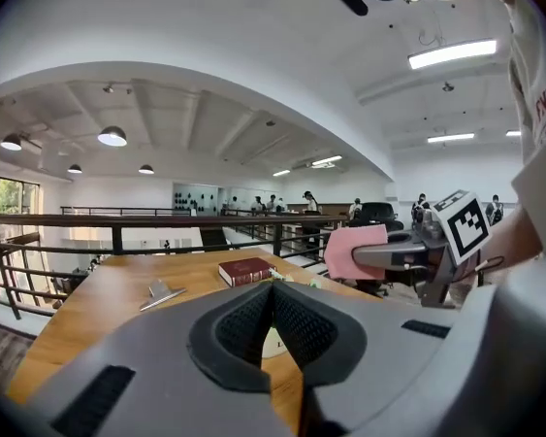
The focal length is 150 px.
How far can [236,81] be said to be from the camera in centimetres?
89.7

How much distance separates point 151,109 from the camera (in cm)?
241.2

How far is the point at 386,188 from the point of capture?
393.3cm

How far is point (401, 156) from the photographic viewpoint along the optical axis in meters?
3.478

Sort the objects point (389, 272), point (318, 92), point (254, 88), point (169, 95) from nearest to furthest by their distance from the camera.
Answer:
point (389, 272) < point (254, 88) < point (318, 92) < point (169, 95)

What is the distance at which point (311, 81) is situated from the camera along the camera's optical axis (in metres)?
1.468

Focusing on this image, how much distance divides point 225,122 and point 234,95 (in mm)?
3026

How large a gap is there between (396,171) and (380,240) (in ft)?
17.353

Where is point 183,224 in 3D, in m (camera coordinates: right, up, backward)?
(-0.572, -0.045, -0.858)

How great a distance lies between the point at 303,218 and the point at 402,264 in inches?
52.25

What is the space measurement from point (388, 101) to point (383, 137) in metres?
1.367

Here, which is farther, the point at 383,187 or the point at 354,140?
the point at 383,187

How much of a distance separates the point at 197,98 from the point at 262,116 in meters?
1.572

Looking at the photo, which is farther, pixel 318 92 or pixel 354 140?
pixel 354 140

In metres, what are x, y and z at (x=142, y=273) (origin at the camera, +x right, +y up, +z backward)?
(-0.557, -0.242, -0.485)

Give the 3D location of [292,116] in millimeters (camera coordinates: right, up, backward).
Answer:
(211, 1096, -1361)

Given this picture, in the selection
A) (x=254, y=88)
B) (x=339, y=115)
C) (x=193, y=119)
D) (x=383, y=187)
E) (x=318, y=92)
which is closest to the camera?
(x=254, y=88)

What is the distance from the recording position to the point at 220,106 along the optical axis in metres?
2.800

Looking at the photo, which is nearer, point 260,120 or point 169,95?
point 169,95

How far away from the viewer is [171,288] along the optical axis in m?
0.432

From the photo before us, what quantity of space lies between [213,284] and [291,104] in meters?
1.639

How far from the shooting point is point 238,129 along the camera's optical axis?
142.58 inches

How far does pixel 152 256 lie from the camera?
0.678 metres
